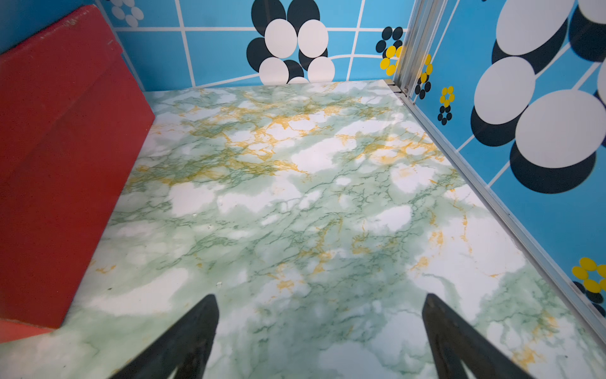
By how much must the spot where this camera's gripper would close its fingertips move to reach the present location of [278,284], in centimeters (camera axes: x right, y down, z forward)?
(-2.9, 2.3, 7.5)

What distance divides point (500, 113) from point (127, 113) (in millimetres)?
453

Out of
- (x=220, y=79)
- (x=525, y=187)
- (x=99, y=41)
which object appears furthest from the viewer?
(x=220, y=79)

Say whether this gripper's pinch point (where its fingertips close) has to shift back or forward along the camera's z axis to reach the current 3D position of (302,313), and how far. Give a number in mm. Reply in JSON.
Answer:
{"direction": "forward", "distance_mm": 63}

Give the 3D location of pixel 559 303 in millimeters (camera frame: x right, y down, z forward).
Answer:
(204, 93, 175)

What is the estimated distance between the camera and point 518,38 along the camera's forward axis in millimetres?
255

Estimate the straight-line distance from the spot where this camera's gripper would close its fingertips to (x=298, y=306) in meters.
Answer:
0.076

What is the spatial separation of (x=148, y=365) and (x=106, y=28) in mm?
294

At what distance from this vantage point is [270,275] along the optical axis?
174 millimetres

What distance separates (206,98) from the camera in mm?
335

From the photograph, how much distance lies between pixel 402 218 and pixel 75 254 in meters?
0.273

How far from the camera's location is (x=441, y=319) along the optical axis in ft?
0.251

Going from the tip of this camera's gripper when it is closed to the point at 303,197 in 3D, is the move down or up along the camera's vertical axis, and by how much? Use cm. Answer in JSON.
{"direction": "up", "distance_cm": 3.9}

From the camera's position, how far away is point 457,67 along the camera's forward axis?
0.336 meters

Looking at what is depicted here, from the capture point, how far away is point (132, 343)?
0.462 ft

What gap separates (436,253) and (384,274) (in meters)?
0.056

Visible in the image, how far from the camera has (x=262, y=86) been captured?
15.95 inches

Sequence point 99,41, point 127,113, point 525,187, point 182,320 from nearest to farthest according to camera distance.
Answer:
point 182,320 → point 99,41 → point 127,113 → point 525,187

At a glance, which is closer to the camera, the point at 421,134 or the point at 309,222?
the point at 309,222

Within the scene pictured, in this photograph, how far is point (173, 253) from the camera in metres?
0.179

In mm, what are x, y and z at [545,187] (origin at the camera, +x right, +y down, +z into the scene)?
(262, 2, 240)

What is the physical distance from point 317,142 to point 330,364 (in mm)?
220

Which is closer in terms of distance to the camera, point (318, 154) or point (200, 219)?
point (200, 219)

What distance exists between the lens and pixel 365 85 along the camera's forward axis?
403 millimetres

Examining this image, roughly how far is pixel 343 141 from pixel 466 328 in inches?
9.54

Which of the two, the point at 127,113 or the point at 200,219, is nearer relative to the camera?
the point at 200,219

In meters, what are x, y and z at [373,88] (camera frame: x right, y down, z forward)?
(0.109, -0.168, 0.396)
